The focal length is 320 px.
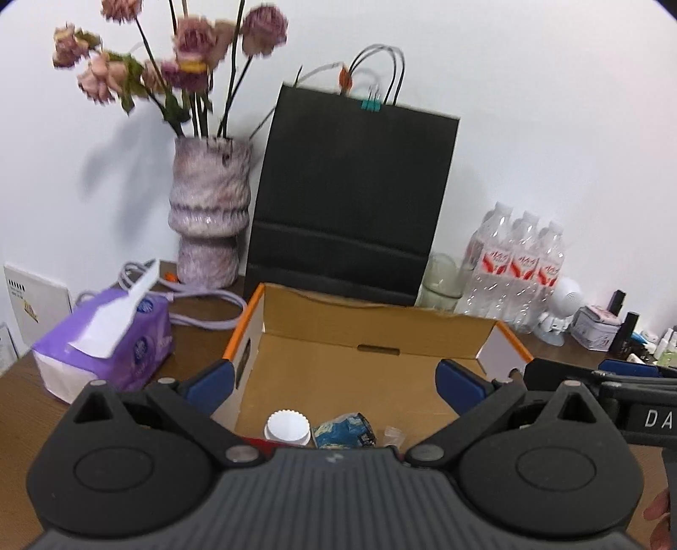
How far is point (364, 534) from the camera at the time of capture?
0.04m

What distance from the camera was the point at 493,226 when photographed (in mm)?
489

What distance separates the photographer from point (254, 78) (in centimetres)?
44.3

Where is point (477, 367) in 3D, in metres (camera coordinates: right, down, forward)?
(0.202, 0.119, 0.409)

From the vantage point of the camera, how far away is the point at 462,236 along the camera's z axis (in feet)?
1.75

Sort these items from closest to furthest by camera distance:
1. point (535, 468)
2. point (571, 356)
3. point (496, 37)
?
point (535, 468)
point (496, 37)
point (571, 356)

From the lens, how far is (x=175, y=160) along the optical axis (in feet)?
1.30

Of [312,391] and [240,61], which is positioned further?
[240,61]

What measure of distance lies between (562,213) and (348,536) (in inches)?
26.16

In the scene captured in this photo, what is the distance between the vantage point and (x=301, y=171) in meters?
0.40

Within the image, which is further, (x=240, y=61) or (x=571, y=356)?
(x=571, y=356)

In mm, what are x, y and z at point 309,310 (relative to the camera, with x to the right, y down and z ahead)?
(-33, 32, 390)

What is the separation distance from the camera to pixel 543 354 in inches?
19.01

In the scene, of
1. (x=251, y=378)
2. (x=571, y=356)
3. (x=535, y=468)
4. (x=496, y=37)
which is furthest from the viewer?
(x=571, y=356)

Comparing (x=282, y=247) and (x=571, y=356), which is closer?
(x=282, y=247)

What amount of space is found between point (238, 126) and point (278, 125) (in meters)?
0.15

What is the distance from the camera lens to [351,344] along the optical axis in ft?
1.34

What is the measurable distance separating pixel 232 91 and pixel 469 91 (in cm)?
38.1

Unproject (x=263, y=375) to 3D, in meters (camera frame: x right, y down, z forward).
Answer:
(-0.080, 0.100, 0.330)

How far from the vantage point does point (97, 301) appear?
26.7cm

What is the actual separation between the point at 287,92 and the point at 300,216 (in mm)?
176

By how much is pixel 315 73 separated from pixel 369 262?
31.9cm
